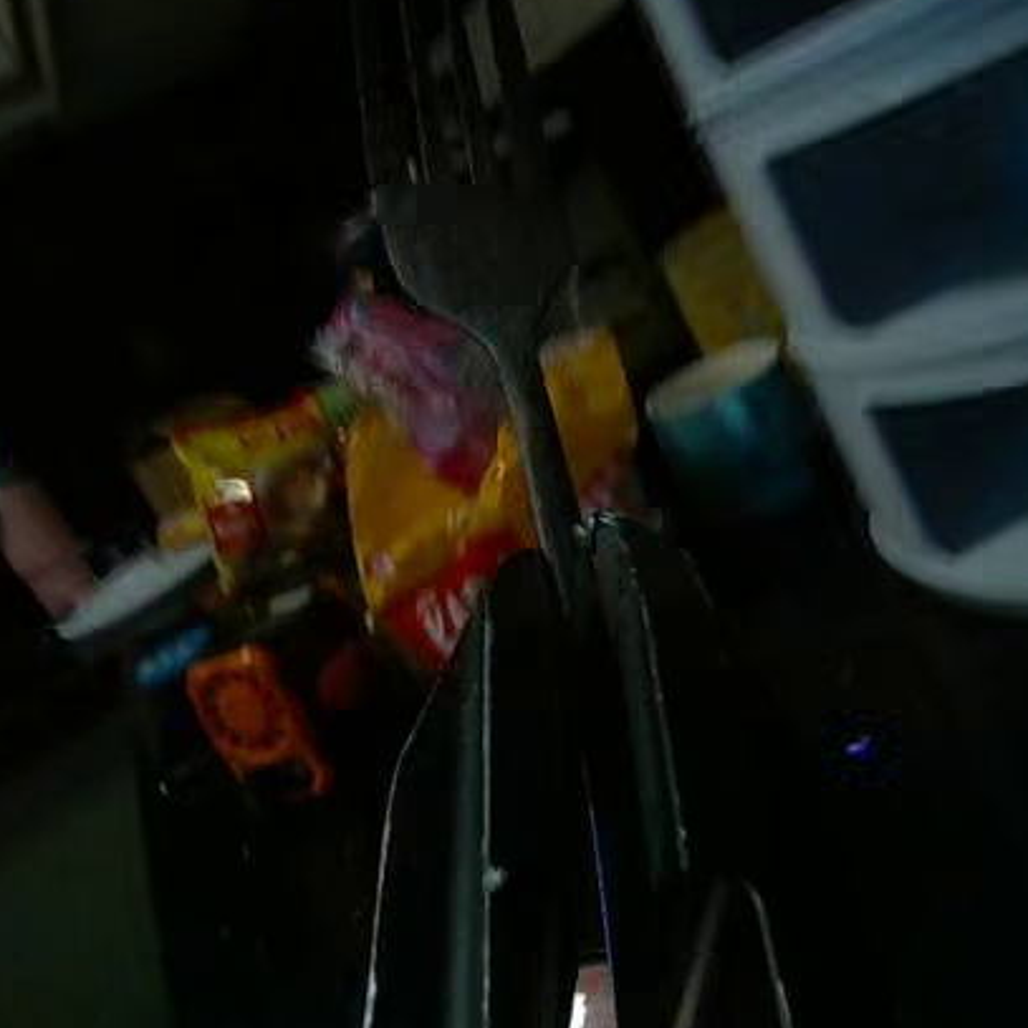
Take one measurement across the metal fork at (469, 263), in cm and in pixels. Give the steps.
Real size ≈ 2.1 cm
Edge pixels: (402, 280), (569, 240)
Apparent size = √((569 − 402)² + (280 − 240)²) = 172 px
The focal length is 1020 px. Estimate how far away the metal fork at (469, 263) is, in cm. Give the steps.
Distance from the camera = focal length × real size / apparent size = 1020 × 2.1 / 172 = 12.5 cm
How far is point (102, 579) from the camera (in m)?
1.35
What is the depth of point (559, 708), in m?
0.08
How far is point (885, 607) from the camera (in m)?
0.45
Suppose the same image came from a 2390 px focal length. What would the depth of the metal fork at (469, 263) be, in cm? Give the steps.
Distance from the camera = focal length × real size / apparent size = 2390 × 2.1 / 172 = 29.2 cm
